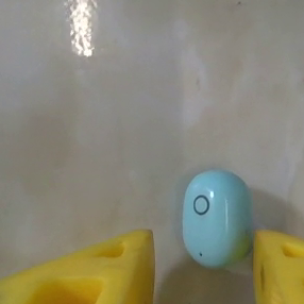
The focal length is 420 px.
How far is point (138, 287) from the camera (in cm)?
7.3
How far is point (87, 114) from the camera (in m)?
0.095
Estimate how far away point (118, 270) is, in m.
0.072
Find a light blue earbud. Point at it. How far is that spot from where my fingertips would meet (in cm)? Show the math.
Where the fingertips would meet: at (205, 251), depth ~ 9.3 cm
Light blue earbud: at (216, 218), depth ~ 9.1 cm
Forward = object depth - fingertip depth = 9.1 - 9.3 = -0.2 cm
Right of the fingertips ~ 0.2 cm
Down from the fingertips ~ -0.8 cm
Distance = sqrt(forward**2 + right**2 + down**2) = sqrt((-0.2)**2 + 0.2**2 + (-0.8)**2) = 0.8 cm
